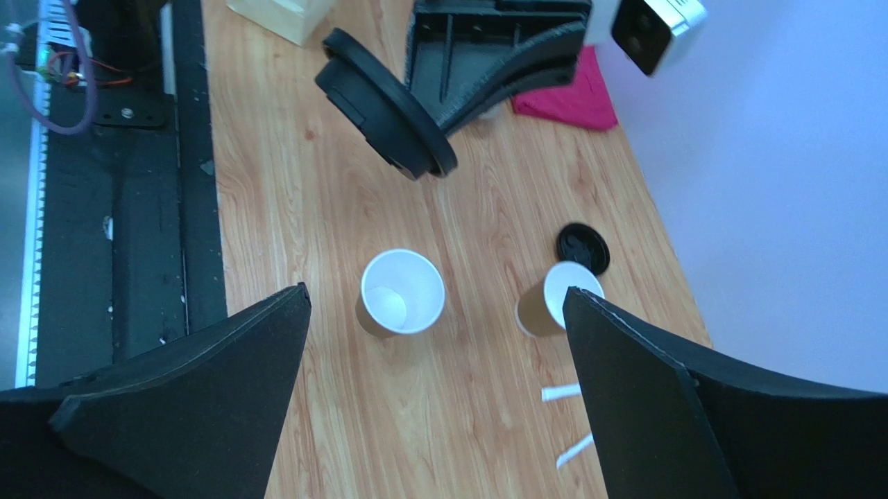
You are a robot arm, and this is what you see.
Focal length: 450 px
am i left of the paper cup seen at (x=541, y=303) Yes.
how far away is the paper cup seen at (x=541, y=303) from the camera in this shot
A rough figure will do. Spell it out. Five hundred twenty-eight millimetres.
